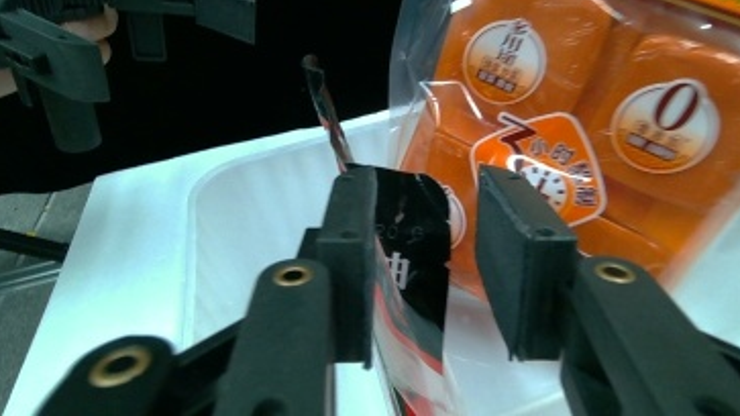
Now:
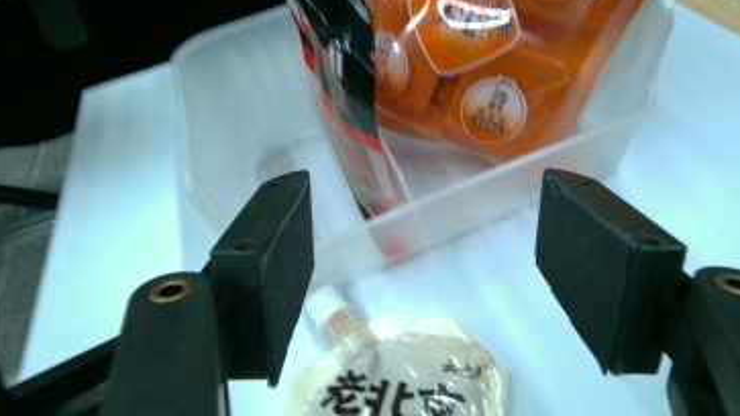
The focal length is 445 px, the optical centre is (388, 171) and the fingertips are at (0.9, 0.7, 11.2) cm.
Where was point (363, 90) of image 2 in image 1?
[430, 303]
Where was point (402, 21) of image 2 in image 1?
[461, 168]
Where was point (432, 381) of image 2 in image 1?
out of view
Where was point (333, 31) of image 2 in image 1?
[401, 234]
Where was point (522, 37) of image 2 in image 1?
[608, 208]
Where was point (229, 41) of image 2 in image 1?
[259, 165]
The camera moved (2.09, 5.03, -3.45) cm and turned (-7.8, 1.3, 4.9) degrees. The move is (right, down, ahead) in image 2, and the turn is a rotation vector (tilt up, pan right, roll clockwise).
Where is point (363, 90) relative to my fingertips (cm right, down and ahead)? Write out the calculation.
In image 1: (430, 303)
Lens distortion: small
Corrected for the turn = (430, 303) rotated by (7.8, -1.3, -4.9) degrees = (427, 236)
Disparity in y = 236 - 90 = 146 px
Pixels from centre = 236 - 171 = 65 px
Depth = (focal length * move down - pixels from centre * move ahead) / disparity = (445 * 5.03 - 65 * (-3.45)) / 146 = (2238.35 - (-224.25)) / 146 = 2462.6 / 146 = 16.9 cm
Right of the camera = (x - centre x) * depth / focal length = (363 - 388) * 16.9 / 445 = -0.9 cm
Down from the camera = (y - centre y) * depth / focal length = (90 - 171) * 16.9 / 445 = -3.1 cm
From the fingertips = (right, down, depth) - fingertips = (-0.9, -3.1, 16.9) - (0.9, 0.7, 11.2) = (-1.8, -3.8, 5.7) cm
Between the fingers? no
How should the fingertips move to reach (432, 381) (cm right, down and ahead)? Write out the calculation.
In image 1: out of view, so can't triangulate
Depth: about 18.5 cm
Right of the camera = (x - centre x) * depth / focal length = (432 - 388) * 18.5 / 445 = 1.8 cm
Down from the camera = (y - centre y) * depth / focal length = (381 - 171) * 18.5 / 445 = 8.7 cm
From the fingertips = (right, down, depth) - fingertips = (1.8, 8.7, 18.5) - (0.9, 0.7, 11.2) = (0.9, 8.0, 7.3) cm
Between the fingers? no
